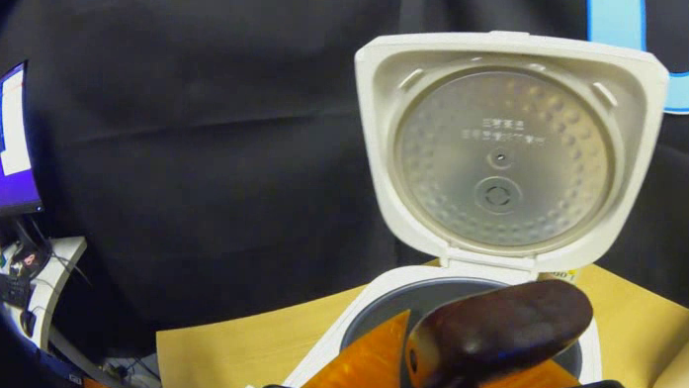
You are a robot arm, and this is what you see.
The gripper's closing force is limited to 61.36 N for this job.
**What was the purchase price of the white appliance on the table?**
The price of the appliance cannot be determined from the photo.

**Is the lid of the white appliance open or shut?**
The lid is open.

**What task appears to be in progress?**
Placing a dark, elongated object into a cooker

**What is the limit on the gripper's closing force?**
61.36 N

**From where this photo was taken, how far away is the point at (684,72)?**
Somewhere near 223 millimeters.

